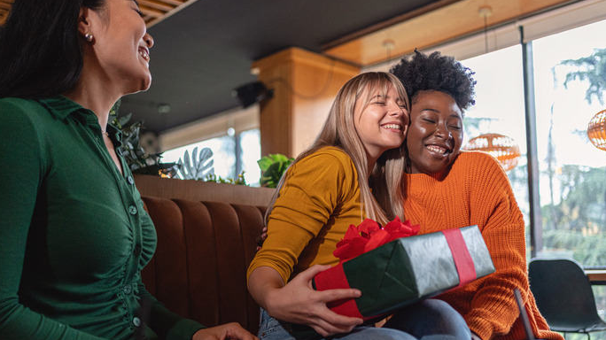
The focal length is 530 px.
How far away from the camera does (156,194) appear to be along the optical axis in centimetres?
191

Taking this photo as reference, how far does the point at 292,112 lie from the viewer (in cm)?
607

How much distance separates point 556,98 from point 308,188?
4559mm

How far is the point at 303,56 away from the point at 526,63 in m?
2.43

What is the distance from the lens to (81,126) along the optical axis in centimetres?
98

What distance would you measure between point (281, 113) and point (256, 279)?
5.14 m

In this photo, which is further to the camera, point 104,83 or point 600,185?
point 600,185

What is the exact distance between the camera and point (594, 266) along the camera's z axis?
469 cm

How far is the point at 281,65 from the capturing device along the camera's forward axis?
244 inches

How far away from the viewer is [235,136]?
8879 mm

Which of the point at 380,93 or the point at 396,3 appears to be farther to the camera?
the point at 396,3

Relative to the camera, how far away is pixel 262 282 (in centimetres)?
112

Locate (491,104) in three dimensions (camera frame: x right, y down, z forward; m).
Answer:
(1.96, -0.69, 5.46)

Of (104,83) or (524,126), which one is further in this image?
(524,126)

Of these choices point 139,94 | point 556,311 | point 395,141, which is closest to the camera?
point 395,141

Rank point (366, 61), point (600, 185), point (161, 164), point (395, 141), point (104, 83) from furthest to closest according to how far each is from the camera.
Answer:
point (366, 61)
point (600, 185)
point (161, 164)
point (395, 141)
point (104, 83)

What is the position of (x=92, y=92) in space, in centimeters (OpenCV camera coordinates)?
(-43, -16, 108)

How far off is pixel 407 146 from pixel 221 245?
713 millimetres

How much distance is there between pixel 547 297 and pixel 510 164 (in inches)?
63.7

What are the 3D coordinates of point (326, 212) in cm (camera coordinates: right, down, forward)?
(6, 10, 126)

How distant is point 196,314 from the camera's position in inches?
66.2

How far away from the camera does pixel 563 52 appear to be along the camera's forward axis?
5046mm

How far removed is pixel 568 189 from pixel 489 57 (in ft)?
5.25
